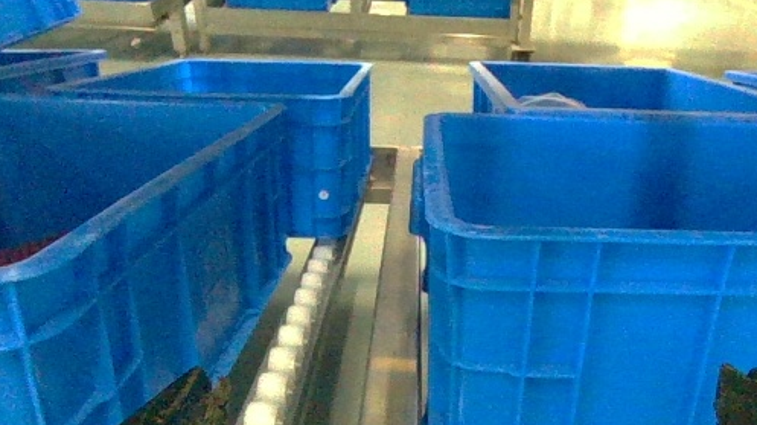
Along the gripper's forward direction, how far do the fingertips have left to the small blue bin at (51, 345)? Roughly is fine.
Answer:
0.12m in the pointing direction.
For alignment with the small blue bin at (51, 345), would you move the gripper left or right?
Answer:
Going by the photo, left.
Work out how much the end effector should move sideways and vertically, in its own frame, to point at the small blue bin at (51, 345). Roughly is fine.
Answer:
Move 0.16m left and 0.08m down.
